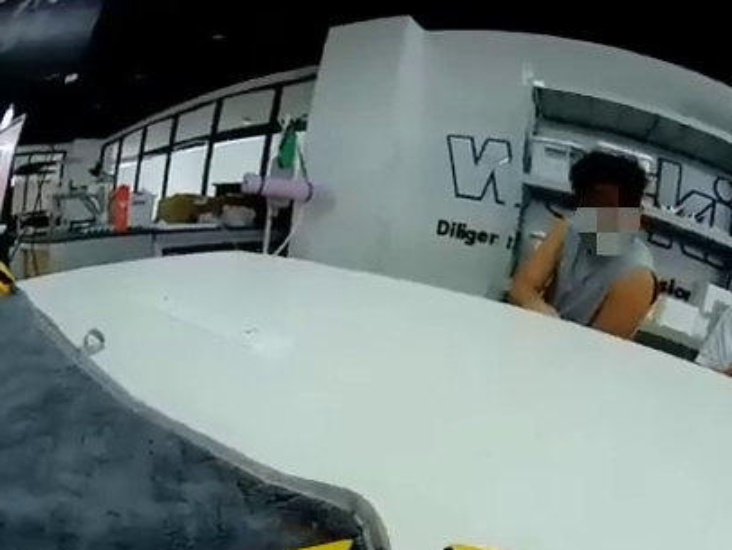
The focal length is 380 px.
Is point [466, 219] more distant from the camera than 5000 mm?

No

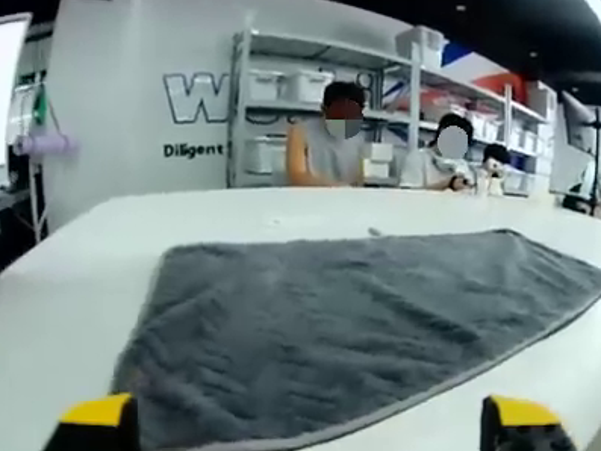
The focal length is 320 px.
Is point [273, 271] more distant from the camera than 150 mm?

Yes

